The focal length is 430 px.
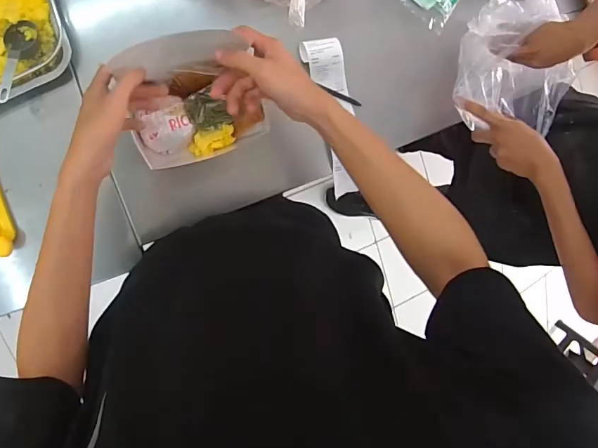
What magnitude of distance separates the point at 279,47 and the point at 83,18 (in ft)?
1.126

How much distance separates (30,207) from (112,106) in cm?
29.1

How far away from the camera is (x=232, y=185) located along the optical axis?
29.65 inches

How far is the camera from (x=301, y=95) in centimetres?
45.6

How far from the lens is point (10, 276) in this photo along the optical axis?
1.891 feet

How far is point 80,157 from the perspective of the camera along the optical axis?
38.7 centimetres

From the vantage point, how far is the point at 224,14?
607 mm

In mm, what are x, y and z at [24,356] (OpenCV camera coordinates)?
(-272, 144, 362)

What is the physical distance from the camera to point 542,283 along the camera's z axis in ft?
6.928

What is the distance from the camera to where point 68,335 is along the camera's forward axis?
38.2 cm

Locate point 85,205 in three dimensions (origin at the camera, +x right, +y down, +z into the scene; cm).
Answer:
(-21.4, -1.7, 39.7)

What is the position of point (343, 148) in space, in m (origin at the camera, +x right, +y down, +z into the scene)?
(0.050, -0.083, 0.474)

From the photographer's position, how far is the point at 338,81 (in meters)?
0.650

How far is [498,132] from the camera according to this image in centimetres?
60.3
